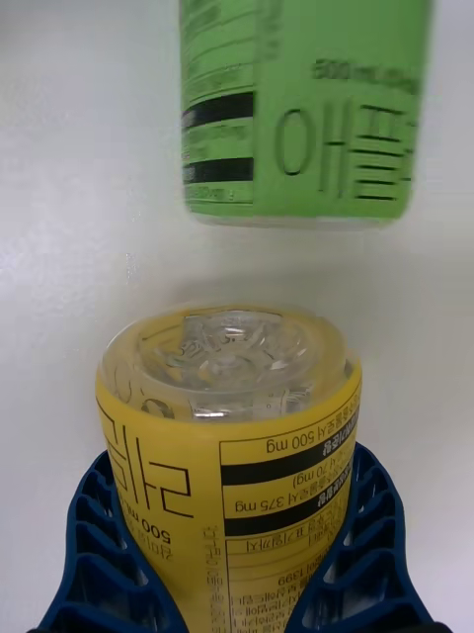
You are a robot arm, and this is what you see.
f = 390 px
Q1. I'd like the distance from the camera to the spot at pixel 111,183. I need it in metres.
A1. 0.13

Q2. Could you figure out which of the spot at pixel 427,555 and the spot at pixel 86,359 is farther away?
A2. spot at pixel 427,555

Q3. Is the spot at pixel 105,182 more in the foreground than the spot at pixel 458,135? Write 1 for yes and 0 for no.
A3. 1

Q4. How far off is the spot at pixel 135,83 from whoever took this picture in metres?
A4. 0.12

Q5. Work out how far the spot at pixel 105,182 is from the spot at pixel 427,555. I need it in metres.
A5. 0.26

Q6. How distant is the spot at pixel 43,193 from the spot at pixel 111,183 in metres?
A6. 0.02

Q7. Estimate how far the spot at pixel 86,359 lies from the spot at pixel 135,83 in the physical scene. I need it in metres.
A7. 0.10

